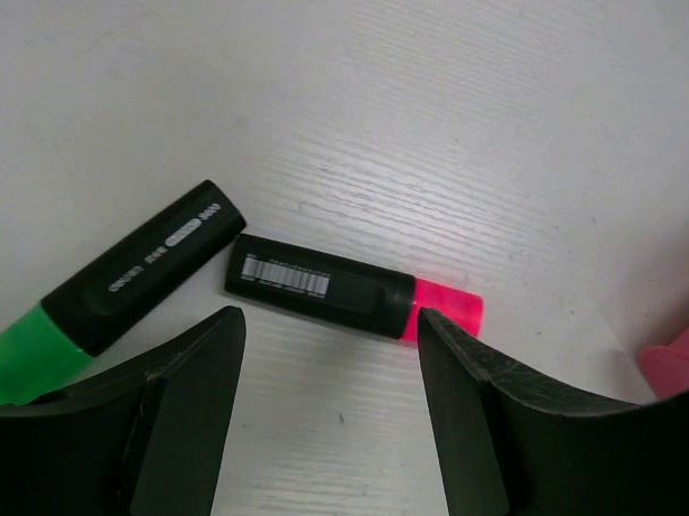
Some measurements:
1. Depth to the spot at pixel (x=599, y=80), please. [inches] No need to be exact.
9 inches
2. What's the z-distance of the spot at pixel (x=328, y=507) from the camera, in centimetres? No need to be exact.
18 centimetres
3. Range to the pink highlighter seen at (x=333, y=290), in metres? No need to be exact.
0.17 metres
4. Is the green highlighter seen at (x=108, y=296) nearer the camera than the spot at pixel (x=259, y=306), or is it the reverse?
the green highlighter seen at (x=108, y=296)
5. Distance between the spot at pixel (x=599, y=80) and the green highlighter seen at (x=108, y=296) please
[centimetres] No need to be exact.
24 centimetres
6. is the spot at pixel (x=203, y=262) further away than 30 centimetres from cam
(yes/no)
no
